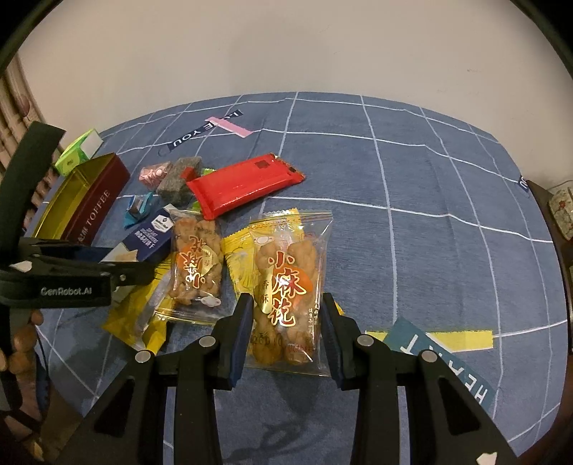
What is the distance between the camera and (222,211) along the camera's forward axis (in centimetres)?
19.2

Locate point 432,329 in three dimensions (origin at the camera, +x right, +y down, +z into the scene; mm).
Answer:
(116, 68, 136)

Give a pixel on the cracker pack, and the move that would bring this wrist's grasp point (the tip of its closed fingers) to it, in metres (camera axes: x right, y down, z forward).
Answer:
(150, 239), offset (-0.125, -0.039, 0.047)

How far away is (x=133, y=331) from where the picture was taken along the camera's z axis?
134mm

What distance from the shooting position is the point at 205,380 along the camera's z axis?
5.8cm

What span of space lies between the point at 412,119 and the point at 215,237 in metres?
0.366

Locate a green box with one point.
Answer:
(77, 150)

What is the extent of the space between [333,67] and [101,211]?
0.459 m

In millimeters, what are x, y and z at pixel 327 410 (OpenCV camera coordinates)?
(29, 115, 117)

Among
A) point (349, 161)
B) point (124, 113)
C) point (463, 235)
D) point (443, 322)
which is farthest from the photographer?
point (124, 113)

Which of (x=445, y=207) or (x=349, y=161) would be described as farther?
(x=349, y=161)

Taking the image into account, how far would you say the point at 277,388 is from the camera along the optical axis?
129 mm

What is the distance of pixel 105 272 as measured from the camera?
4.02 inches

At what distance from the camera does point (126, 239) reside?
0.178 m

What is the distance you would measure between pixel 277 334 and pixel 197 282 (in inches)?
3.35

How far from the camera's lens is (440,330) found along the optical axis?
13.4 cm

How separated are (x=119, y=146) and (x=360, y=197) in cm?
50.4

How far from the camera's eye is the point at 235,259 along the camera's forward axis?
0.561 feet

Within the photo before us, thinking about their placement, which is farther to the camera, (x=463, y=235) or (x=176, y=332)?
(x=463, y=235)
